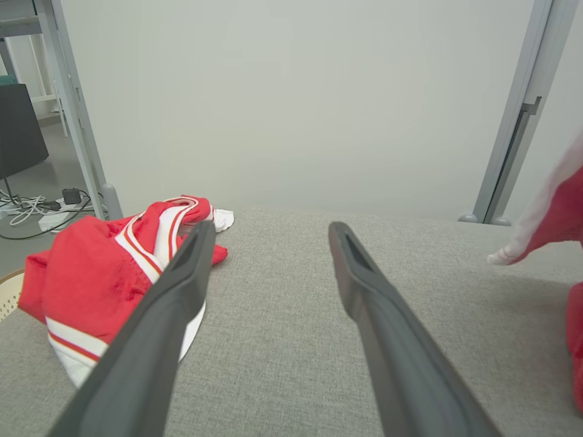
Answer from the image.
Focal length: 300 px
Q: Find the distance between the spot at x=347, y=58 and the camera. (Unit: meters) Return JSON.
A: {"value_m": 0.591}
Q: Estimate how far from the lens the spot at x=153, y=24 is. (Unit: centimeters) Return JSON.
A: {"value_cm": 61.9}
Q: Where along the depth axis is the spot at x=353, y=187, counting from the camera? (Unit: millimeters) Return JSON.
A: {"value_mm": 718}
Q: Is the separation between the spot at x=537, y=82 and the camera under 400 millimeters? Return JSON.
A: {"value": false}
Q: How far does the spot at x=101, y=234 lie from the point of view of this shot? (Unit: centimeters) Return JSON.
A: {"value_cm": 26.4}
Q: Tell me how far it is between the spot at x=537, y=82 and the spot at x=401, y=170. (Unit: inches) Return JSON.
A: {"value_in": 11.4}
